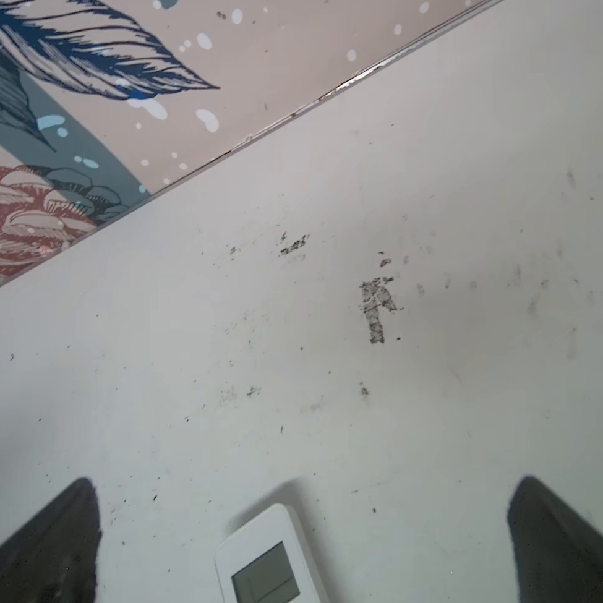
Should the jaws be shifted right to match up with the white remote @ <269, 579>? Reply YES or NO.
NO.
Please estimate how far the white remote @ <269, 579> lies ahead of the gripper tips along its pointing axis. No need to be exact. Spell it out.
Sixty-seven millimetres.
